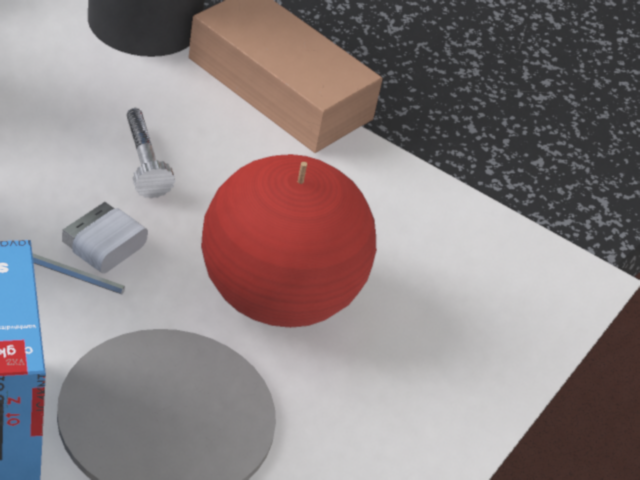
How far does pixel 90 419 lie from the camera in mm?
654

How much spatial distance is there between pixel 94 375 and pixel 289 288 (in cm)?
8.9

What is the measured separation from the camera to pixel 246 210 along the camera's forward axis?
0.669 m

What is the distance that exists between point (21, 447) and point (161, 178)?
0.592ft

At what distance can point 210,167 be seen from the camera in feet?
2.550

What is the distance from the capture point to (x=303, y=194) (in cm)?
67.1

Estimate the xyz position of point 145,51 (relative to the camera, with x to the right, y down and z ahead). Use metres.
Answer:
(-0.089, -0.097, 0.827)

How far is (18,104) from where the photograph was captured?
2.586ft

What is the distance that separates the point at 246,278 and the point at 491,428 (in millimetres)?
123

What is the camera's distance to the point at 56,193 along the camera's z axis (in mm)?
749

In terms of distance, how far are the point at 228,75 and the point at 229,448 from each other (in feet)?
0.764

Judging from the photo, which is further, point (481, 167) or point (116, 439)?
point (481, 167)

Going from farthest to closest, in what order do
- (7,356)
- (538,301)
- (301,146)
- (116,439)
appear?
(301,146)
(538,301)
(116,439)
(7,356)

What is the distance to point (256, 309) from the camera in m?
0.680

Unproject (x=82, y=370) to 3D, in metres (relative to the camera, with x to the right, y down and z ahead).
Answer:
(-0.099, 0.054, 0.671)

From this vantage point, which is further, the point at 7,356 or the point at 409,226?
the point at 409,226

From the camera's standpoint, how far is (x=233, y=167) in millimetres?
780
